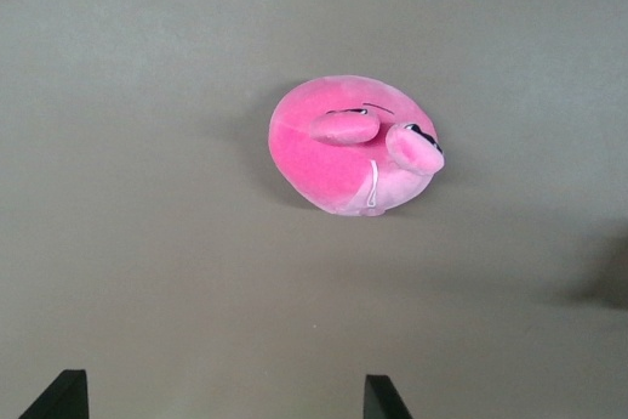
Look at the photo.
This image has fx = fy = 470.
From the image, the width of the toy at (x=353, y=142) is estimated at 17.2 cm.
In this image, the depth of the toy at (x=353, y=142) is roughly 41.8 cm.
